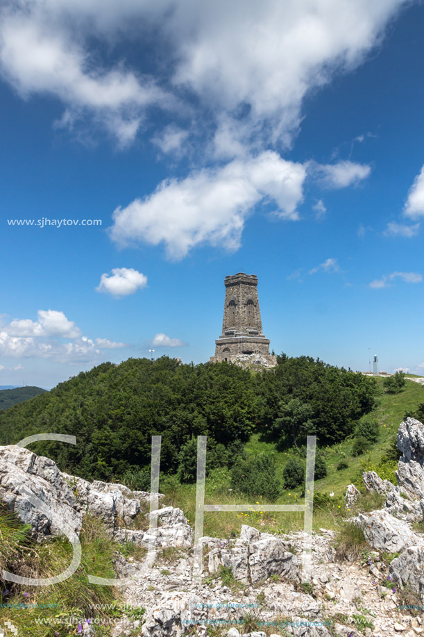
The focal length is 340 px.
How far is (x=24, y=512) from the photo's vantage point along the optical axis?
16.8 feet

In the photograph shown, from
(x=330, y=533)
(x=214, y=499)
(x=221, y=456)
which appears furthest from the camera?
(x=221, y=456)

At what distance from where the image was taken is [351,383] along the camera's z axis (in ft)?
97.6

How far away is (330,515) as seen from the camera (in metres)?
9.22

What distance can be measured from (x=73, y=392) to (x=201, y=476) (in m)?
24.3

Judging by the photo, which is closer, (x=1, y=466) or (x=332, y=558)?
(x=1, y=466)

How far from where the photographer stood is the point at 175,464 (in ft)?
81.0

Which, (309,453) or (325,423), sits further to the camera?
(325,423)

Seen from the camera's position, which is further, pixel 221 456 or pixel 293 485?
pixel 221 456

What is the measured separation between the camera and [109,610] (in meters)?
4.94

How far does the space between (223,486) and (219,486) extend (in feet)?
1.08

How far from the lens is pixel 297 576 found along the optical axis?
6035 mm

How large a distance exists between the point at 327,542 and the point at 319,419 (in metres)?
19.0

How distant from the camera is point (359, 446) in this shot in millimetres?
22438

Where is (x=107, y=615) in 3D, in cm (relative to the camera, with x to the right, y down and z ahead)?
(-148, 421, 486)

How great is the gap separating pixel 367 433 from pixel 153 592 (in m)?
22.3

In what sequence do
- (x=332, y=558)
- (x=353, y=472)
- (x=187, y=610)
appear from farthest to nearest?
1. (x=353, y=472)
2. (x=332, y=558)
3. (x=187, y=610)

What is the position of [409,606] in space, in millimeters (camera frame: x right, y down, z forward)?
(3035, 4408, 5254)

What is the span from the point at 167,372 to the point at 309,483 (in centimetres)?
2051

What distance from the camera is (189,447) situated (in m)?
23.5

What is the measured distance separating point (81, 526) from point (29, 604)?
1.69m

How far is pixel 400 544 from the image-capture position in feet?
20.7

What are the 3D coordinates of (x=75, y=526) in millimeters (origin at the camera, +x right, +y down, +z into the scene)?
(-2377, 3619, 5953)
